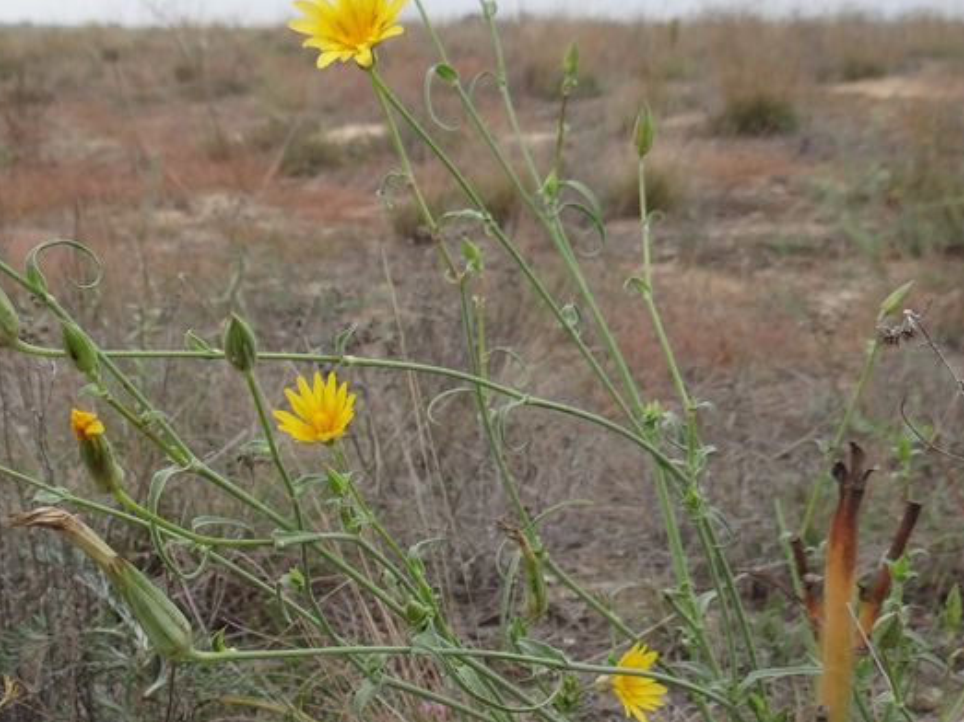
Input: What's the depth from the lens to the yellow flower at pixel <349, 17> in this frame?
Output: about 30.9 cm
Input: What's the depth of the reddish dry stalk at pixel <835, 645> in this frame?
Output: about 30.8 cm
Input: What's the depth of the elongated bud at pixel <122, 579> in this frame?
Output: about 25.5 cm
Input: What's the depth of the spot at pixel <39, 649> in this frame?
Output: about 43.1 cm
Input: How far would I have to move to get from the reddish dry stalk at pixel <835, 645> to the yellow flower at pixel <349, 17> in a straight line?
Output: about 20.3 cm
